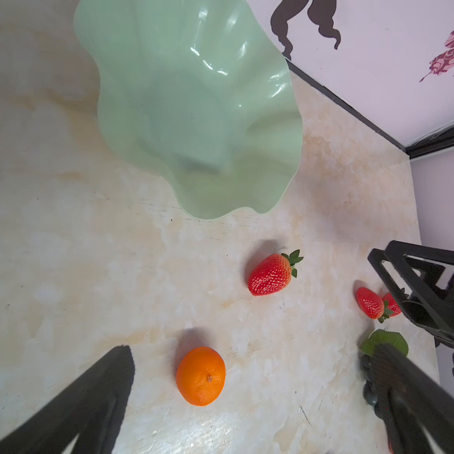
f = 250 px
**Question:** Suppose this photo were printed on window glass so it reads correctly from indoors. Seen from outdoors, is the orange at column 202, row 367 to the left or right of the red-yellow strawberry at column 272, row 273?
**Answer:** Right.

**Question:** If the red-yellow strawberry at column 272, row 273 were in the middle of the frame, which direction, left or right, would the camera turn to put the orange at column 202, row 367 there instead?
**Answer:** Left.

